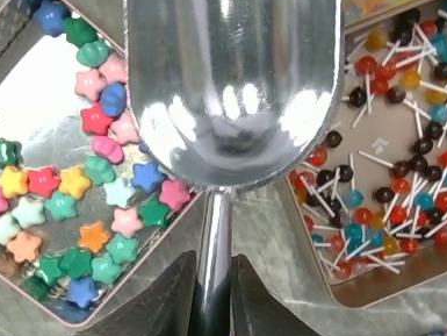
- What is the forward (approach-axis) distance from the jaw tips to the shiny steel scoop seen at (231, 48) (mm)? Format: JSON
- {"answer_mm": 29}
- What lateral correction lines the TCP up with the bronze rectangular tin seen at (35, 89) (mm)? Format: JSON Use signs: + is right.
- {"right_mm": -139}
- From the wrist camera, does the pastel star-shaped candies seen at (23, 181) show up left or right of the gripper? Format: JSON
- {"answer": "left"}
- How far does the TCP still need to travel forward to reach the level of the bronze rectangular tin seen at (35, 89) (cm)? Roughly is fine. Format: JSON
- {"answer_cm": 20}
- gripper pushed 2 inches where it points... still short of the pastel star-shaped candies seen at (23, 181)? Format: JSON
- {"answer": true}
